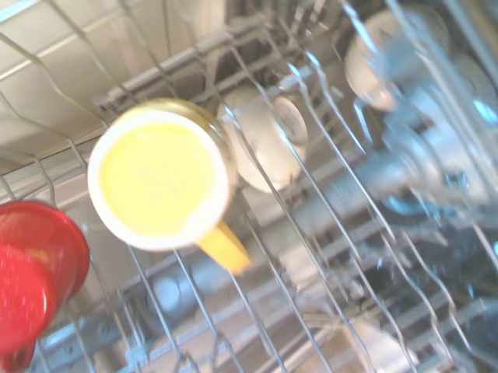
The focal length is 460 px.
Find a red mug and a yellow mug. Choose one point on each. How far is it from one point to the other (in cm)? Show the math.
Red mug: at (54, 258), depth ≈ 32.6 cm
Yellow mug: at (163, 171), depth ≈ 27.9 cm
Gap across the image ≈ 10.3 cm
Depth gap = 32.6 - 27.9 = 4.7 cm
Straight-line distance = sqrt(gap across the image^2 + depth gap^2) = sqrt(10.3^2 + 4.7^2) = 11.3 cm
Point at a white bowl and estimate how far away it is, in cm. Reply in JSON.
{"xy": [251, 108], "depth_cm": 41.1}
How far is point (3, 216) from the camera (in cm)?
34.6
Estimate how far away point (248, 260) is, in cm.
35.3
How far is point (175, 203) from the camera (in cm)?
27.9
